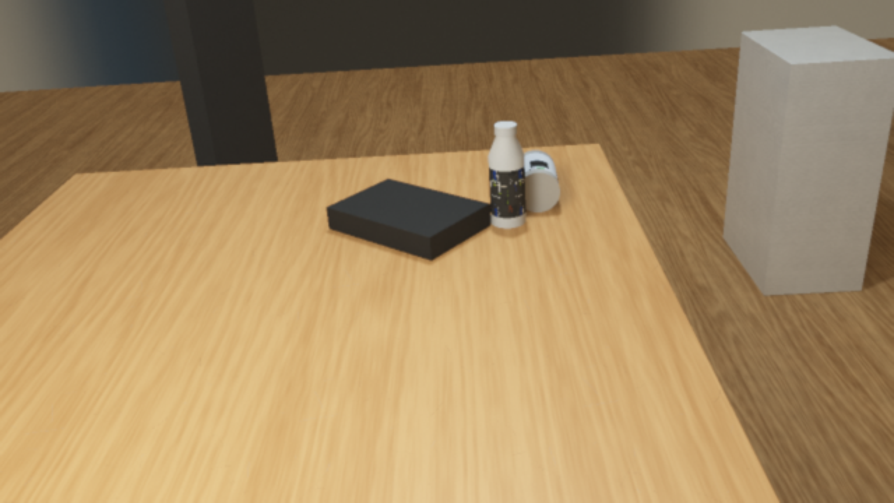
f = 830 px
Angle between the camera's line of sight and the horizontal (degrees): 26°
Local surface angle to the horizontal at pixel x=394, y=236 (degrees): 90°
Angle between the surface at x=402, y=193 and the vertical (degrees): 90°
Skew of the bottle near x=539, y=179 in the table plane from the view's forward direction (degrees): 4°
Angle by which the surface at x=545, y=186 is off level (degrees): 90°
